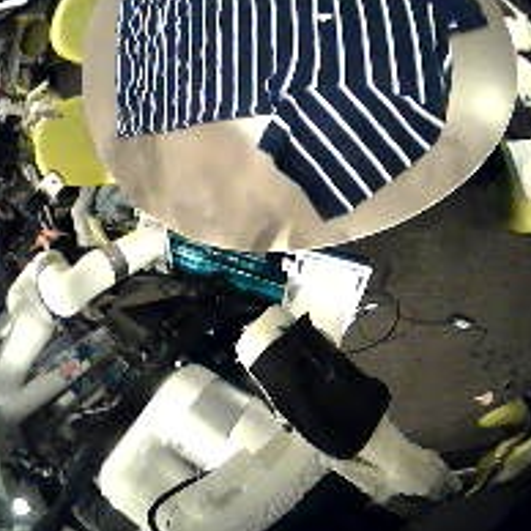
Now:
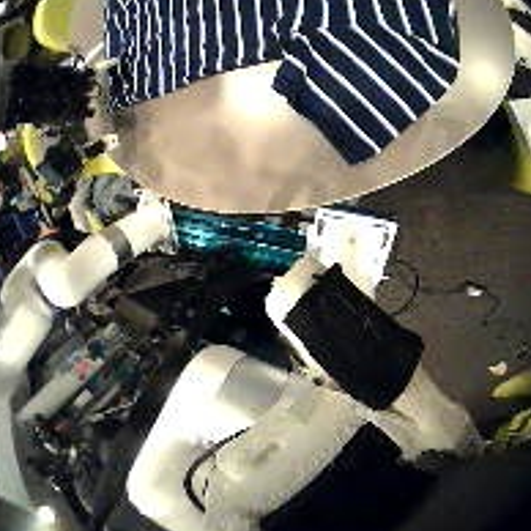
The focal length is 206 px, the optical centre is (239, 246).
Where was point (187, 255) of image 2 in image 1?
[179, 276]
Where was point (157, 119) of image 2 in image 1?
[158, 153]
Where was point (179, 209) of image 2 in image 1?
[174, 235]
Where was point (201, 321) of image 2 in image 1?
[185, 340]
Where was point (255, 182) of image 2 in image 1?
[241, 225]
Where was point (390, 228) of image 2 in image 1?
[365, 271]
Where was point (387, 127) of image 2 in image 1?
[362, 187]
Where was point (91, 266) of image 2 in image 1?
[90, 280]
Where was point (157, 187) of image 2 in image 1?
[155, 214]
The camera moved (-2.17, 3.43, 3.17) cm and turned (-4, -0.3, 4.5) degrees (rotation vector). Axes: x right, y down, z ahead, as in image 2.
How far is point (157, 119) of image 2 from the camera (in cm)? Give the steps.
Same point in image 1: (158, 153)
Lens distortion: too large to triangulate
Depth ≈ 30.8 cm
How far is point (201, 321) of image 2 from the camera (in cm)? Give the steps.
Same point in image 1: (185, 340)
Lens distortion: too large to triangulate
Depth ≈ 32.2 cm
